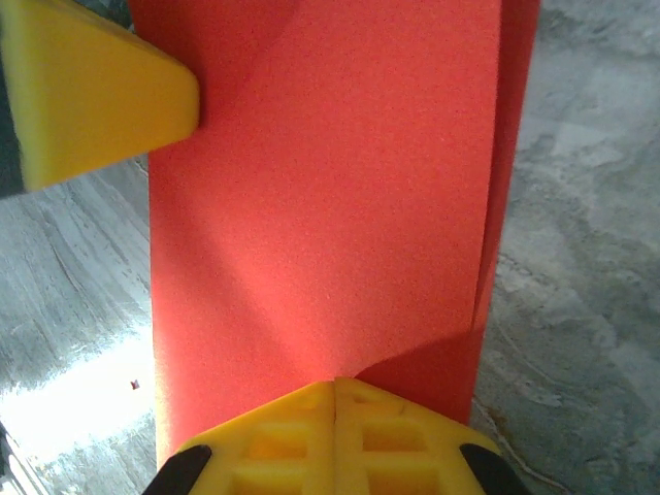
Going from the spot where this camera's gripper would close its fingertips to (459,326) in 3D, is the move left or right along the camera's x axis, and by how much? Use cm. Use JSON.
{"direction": "right", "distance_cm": 2.2}

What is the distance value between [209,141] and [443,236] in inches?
2.45

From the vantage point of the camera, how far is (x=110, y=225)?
0.458 ft

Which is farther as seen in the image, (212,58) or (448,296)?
(212,58)

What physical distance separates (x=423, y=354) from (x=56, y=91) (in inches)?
3.29

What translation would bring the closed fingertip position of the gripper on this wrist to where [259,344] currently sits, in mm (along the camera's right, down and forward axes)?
(-20, -10, 12)

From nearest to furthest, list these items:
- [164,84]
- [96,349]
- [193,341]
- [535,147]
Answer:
[535,147], [164,84], [193,341], [96,349]

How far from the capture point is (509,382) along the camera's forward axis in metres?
0.071

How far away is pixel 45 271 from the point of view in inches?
7.21

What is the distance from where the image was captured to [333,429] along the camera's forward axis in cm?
6.9

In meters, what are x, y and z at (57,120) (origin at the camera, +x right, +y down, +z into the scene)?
(-0.051, -0.024, 0.074)

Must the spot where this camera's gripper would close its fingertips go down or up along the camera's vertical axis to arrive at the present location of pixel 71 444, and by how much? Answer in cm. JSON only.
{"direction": "down", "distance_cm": 7.0}

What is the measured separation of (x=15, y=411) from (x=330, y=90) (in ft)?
1.018

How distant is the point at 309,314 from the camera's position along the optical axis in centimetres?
9.2

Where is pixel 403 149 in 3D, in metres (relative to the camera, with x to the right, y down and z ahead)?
(0.013, -0.018, 0.071)

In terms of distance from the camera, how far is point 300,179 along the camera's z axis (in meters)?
0.086

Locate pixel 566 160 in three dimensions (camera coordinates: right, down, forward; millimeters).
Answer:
(35, -13, 59)

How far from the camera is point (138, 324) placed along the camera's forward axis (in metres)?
0.144

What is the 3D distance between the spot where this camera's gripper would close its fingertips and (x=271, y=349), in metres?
0.021

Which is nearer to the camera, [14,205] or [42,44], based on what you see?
[42,44]

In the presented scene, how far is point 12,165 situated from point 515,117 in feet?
0.290

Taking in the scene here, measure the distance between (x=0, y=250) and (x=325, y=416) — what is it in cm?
22.5

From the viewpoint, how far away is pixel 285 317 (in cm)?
9.7

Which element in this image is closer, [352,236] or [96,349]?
[352,236]

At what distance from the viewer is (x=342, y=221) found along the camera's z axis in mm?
82

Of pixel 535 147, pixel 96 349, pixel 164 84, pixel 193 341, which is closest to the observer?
pixel 535 147
